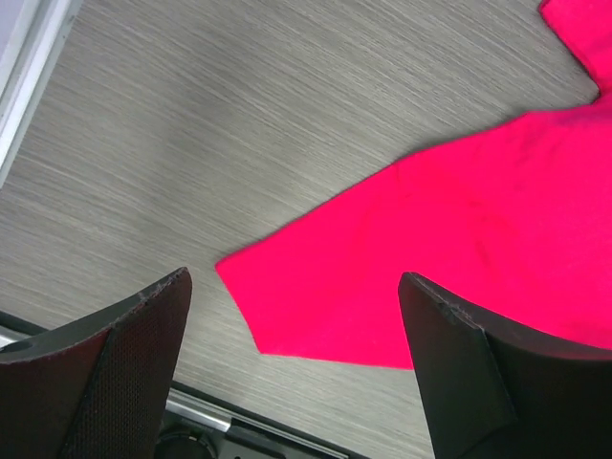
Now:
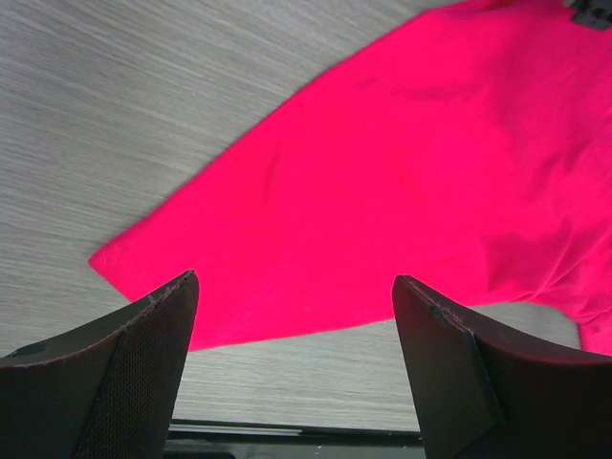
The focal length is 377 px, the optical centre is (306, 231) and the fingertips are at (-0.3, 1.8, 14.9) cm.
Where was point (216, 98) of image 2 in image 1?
[332, 157]
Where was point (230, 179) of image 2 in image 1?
[330, 221]
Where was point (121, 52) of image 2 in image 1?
[271, 118]
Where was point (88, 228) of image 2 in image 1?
[219, 240]
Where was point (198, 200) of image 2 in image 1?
[302, 233]
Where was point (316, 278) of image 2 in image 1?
[387, 318]
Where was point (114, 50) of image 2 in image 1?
[266, 116]
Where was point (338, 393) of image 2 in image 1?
[387, 429]
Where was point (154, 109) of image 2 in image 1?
[284, 160]
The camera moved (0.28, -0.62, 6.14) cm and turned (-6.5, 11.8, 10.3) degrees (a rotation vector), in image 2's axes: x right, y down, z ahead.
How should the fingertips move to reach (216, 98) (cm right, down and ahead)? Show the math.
In image 1: (332, 157)
Lens distortion: small
With the camera's turn undone = (332, 157) rotated by (6.5, -11.8, -10.3) degrees = (236, 114)
Shift in x = 236 - 216 = 20 px
Pixels from centre = 236 - 306 = -70 px
Depth = (focal length × move right - pixels from centre × move ahead) / shift = (377 × 0.28 - (-70) × 6.14) / 20 = (105.56 - (-429.8)) / 20 = 535.36 / 20 = 26.8 cm
Right of the camera ≈ -6.5 cm
Down from the camera ≈ -9.6 cm
From the fingertips = (right, down, depth) - fingertips = (-6.5, -9.6, 26.8) - (-0.3, 1.8, 14.9) = (-6.2, -11.4, 11.9) cm
Would the fingertips close on that exact spot? no
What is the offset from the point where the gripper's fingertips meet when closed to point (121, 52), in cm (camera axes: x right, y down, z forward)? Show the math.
In image 1: (271, 118)
Lens distortion: small
With the camera's turn undone = (271, 118) rotated by (6.5, -11.8, -10.3) degrees = (161, 79)
Shift in x = 161 - 121 = 40 px
Pixels from centre = 161 - 306 = -145 px
Depth = (focal length × move right - pixels from centre × move ahead) / shift = (377 × 0.28 - (-145) × 6.14) / 40 = (105.56 - (-890.3)) / 40 = 995.86 / 40 = 24.9 cm
Right of the camera ≈ -12.4 cm
Down from the camera ≈ -12.0 cm
From the fingertips = (right, down, depth) - fingertips = (-12.4, -12.0, 24.9) - (-0.3, 1.8, 14.9) = (-12.1, -13.8, 10.0) cm
Would the fingertips close on that exact spot? no
